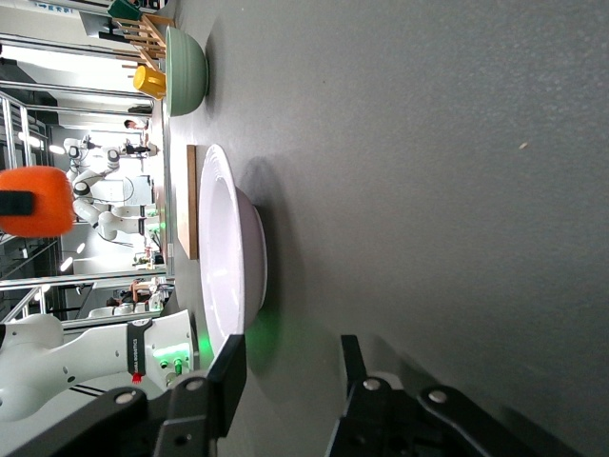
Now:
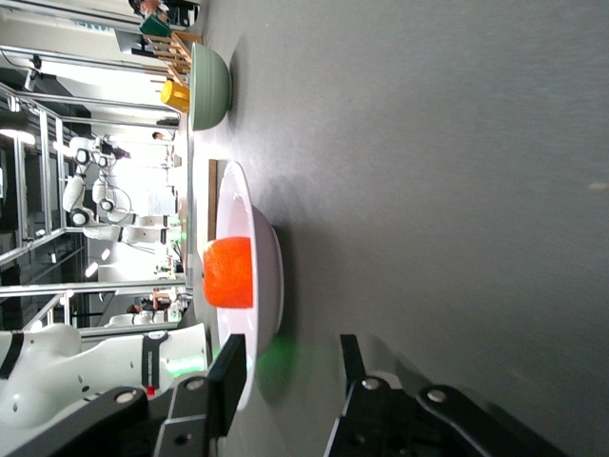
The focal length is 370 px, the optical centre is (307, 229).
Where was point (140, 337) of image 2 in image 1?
[124, 325]
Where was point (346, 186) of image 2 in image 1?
[323, 161]
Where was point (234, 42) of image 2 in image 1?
[209, 25]
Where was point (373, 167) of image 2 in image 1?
[347, 142]
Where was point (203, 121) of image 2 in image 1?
[180, 106]
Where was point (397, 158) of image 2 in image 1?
[368, 133]
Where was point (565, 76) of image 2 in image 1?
[500, 56]
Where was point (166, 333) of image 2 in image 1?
[151, 320]
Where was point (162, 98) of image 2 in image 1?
[135, 84]
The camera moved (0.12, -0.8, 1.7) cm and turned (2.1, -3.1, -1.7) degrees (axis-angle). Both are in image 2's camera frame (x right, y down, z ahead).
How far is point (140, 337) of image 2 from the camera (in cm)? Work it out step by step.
Match in image 1: (124, 325)
Lens distortion: small
With the camera's turn undone = (124, 325) rotated by (-2.1, 3.1, 1.7) degrees = (144, 332)
Parallax in y = 332 - 337 = -5 px, too small to triangulate
Depth by eye: about 86.9 cm
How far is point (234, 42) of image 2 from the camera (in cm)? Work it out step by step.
Match in image 1: (209, 25)
Lens distortion: small
With the camera's turn undone = (209, 25) rotated by (-2.1, 3.1, 1.7) degrees = (237, 42)
Parallax in x = 237 - 234 = 3 px, too small to triangulate
Depth by eye: about 54.9 cm
